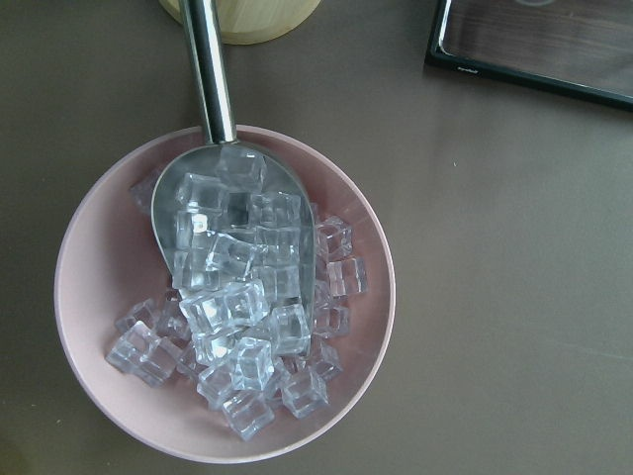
In this photo, does the pink bowl located at (90, 296) lie less than 7 inches from the point the shot was taken from? Answer: nope
What's the z-distance of the point at (346, 241) from the camera? Answer: 12.5 inches
From where this photo was taken, how far away is the point at (501, 279)? Answer: 14.6 inches
Measure the point at (59, 98) to the pink bowl located at (90, 296), straight line. Answer: 6.8 inches
How distant is the point at (439, 171) from the point at (436, 369)? Answer: 6.3 inches
please estimate depth for the point at (405, 412) Answer: 14.6 inches
how far away is the point at (436, 369) from the camera in this shot Answer: 14.6 inches
What is the depth value of the point at (59, 98)? Answer: 14.2 inches
